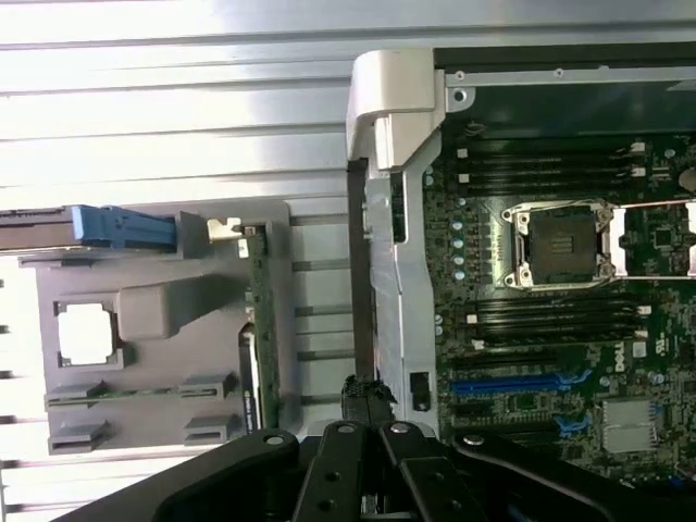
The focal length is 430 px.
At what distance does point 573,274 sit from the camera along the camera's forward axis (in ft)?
1.193

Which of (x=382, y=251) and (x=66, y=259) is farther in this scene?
(x=66, y=259)

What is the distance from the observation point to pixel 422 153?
0.222 metres

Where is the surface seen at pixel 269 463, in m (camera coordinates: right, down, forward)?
(-0.017, 0.044, 0.094)

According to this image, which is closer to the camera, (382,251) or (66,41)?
(382,251)

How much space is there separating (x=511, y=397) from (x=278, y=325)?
0.211m

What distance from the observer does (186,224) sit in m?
0.337

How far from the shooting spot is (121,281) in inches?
14.24

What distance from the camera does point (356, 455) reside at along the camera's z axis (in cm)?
9.4

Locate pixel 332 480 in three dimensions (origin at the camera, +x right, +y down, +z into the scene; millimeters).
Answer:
(-3, 43, 85)

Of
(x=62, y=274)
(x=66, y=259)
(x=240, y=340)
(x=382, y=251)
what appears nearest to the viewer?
(x=382, y=251)

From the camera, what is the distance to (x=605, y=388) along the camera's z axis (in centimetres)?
37.0

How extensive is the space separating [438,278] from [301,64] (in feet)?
0.720

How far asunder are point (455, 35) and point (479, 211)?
0.157 m

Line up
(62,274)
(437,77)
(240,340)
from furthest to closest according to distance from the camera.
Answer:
(62,274) → (240,340) → (437,77)

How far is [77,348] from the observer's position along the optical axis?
1.143 feet

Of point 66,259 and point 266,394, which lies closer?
point 266,394

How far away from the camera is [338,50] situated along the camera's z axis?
0.370m

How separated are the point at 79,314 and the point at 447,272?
30.6cm

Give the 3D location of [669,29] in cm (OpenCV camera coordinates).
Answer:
(28.4, -20.8, 37.4)

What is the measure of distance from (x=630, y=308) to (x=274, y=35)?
387 millimetres

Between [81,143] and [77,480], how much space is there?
0.979 feet

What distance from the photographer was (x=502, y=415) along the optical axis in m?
0.368
